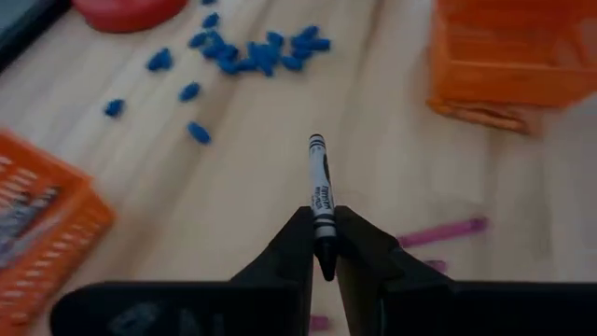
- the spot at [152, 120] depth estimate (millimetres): 302
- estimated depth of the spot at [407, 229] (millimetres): 239
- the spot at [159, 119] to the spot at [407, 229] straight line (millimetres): 255
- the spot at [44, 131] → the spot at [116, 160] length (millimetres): 93
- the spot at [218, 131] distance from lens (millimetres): 292
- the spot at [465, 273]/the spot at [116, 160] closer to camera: spot at [465, 273]
